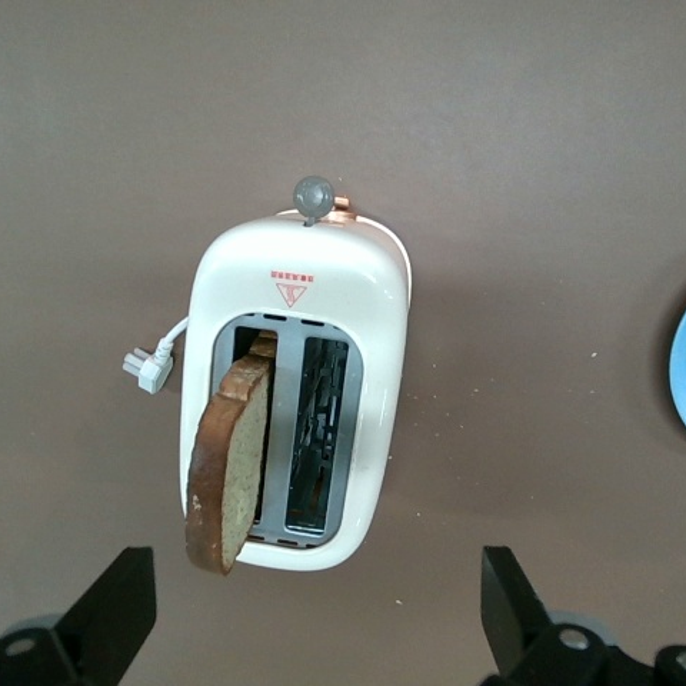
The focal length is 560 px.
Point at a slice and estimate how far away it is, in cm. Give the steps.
Pixel: (232, 463)
Edges: (211, 571), (243, 356)
Size in the image = sqrt((243 - 211)^2 + (571 - 356)^2) = 217 px
True size ≈ 11.7 cm
Depth = focal length * true size / size in the image = 560 * 11.7 / 217 = 30.2 cm
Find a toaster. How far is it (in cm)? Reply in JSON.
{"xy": [300, 388], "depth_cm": 33.1}
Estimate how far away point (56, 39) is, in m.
0.437
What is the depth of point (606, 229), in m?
0.444
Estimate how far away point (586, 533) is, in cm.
51.6
